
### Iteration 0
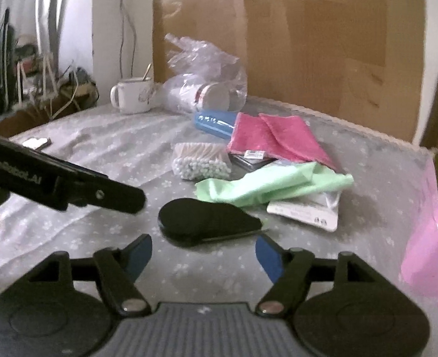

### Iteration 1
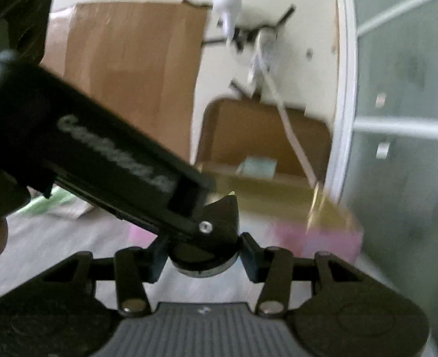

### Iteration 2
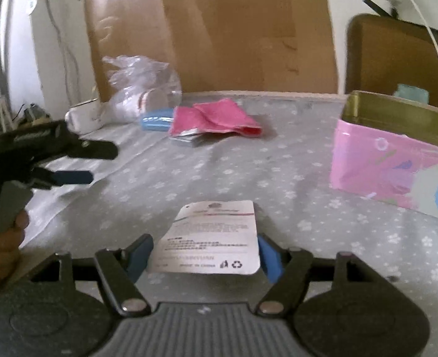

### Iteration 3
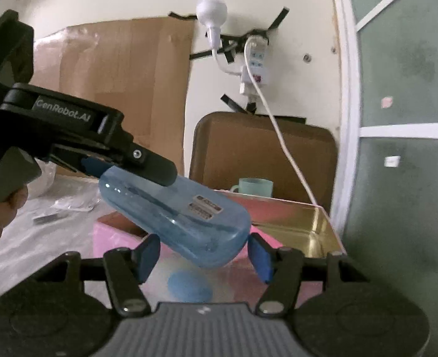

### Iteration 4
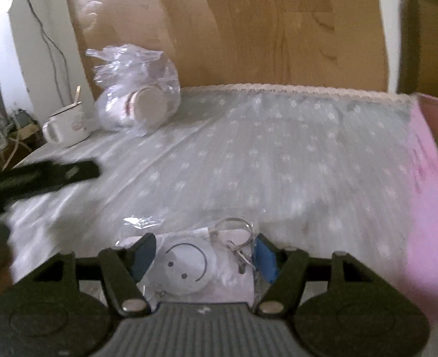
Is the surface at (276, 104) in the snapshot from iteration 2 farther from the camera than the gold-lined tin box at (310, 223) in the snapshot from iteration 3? yes
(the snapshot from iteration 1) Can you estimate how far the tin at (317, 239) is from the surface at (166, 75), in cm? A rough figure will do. 53
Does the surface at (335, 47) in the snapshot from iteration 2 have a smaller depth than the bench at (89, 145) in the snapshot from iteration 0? no
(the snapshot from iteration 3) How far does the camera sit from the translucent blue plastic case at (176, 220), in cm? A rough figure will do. 14
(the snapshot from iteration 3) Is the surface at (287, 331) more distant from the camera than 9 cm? no
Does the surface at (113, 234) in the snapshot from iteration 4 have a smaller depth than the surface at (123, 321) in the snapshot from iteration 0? no
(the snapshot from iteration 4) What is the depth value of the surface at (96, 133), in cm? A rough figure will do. 46
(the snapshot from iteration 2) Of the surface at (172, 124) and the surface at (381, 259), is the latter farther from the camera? no
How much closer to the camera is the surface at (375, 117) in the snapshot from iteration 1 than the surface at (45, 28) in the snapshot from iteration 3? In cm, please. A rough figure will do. 10
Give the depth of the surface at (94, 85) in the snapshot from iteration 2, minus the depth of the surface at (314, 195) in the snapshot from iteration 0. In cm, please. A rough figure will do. 48
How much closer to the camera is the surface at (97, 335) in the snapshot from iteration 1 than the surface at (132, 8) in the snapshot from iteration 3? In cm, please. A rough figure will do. 48
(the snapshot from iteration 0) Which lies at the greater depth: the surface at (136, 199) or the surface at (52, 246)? surface at (52, 246)
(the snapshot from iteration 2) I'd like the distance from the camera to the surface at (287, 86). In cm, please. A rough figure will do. 51
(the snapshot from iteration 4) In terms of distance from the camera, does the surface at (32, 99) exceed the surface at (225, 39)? yes
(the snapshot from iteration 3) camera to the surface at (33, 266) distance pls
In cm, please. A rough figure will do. 21
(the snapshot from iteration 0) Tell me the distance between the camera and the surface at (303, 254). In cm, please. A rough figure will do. 9
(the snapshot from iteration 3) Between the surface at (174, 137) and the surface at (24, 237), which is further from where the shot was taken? surface at (174, 137)
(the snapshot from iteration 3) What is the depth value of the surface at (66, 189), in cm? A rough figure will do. 59
